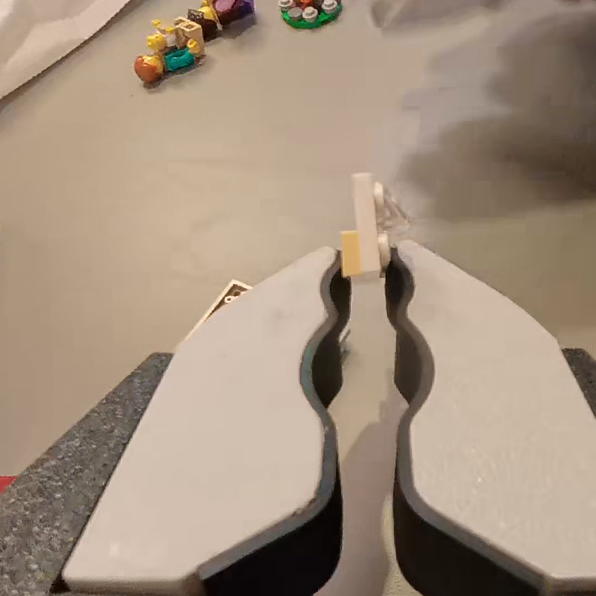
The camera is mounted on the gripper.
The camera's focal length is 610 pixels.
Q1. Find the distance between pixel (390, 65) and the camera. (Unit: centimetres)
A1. ~28.5 cm

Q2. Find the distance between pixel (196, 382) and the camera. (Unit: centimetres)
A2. ~9.1 cm

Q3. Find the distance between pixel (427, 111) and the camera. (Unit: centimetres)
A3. ~26.3 cm

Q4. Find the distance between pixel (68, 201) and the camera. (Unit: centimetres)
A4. ~27.4 cm

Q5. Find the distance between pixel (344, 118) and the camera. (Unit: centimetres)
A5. ~27.0 cm

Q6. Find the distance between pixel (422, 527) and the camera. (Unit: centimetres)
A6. ~6.9 cm

